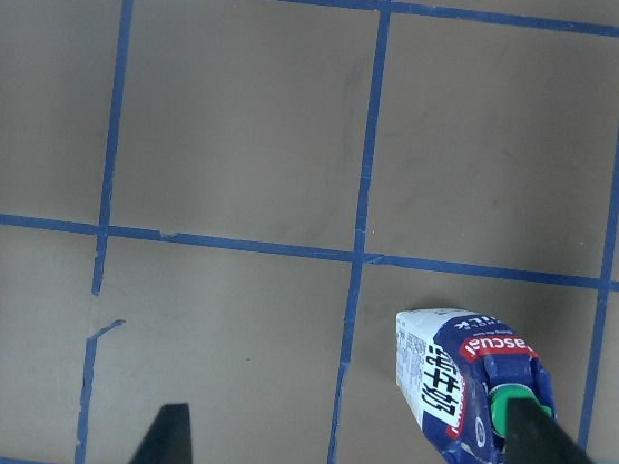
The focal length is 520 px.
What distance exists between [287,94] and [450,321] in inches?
10.00

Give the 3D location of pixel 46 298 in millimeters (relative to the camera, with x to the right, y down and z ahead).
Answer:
(-254, 64, 498)

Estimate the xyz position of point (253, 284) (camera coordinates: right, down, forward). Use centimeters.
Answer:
(-5.4, 5.0, 49.7)

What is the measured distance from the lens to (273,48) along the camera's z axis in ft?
1.595

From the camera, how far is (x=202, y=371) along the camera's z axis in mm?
502

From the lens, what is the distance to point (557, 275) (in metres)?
0.497

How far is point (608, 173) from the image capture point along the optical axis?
0.492 metres

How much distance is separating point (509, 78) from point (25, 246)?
0.489 m

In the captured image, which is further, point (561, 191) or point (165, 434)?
point (561, 191)

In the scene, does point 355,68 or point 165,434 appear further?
point 355,68

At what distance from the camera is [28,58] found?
1.598 ft

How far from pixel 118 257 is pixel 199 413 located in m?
0.170

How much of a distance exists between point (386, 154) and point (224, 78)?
0.557 feet

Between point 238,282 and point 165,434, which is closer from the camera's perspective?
point 165,434

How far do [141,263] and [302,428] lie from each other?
0.731 ft

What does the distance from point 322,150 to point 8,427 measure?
408 millimetres

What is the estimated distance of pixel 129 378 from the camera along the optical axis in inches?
19.76

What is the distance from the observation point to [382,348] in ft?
1.641

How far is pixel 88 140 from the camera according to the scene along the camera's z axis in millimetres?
491

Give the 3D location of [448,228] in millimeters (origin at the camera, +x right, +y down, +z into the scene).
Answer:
(132, -3, 495)

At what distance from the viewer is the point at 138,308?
0.499m
